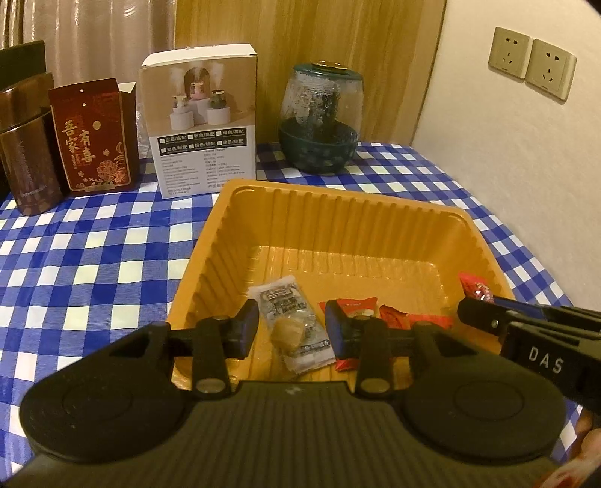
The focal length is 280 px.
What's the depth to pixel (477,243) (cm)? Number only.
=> 24.5
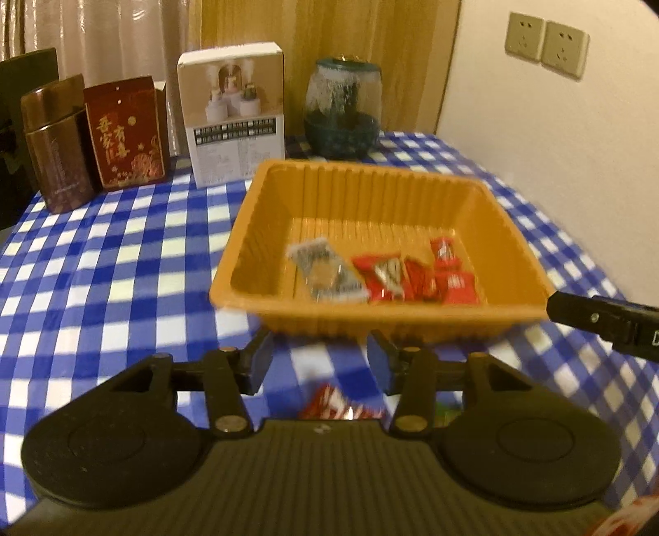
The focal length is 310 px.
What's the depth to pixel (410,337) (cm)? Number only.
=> 24.9
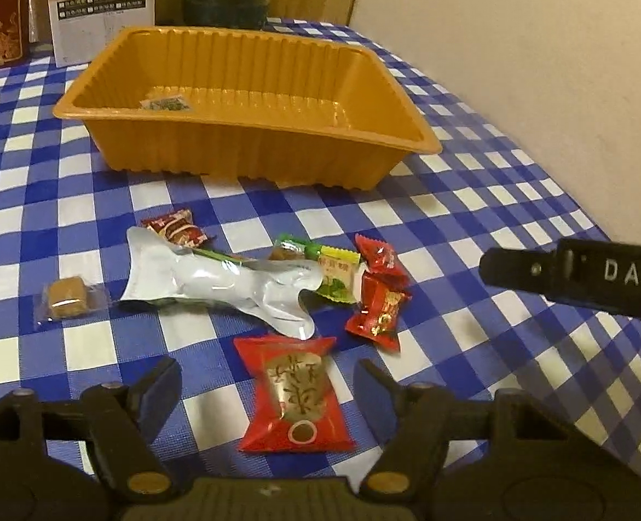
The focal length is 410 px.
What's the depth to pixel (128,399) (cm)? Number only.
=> 8.8
